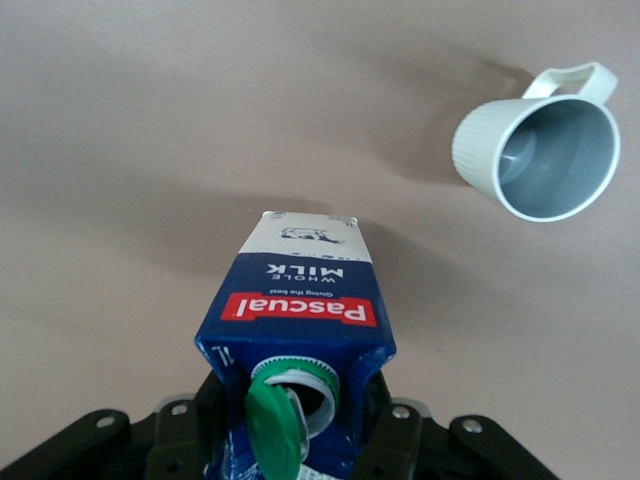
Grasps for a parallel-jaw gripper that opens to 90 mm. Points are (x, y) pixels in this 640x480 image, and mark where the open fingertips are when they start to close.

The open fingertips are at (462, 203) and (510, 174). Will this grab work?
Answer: Yes

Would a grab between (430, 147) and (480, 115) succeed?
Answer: No

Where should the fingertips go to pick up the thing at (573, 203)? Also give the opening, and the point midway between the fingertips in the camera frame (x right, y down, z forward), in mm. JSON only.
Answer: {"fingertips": [[509, 215], [561, 90]], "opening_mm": 90, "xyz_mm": [151, -63, 275]}

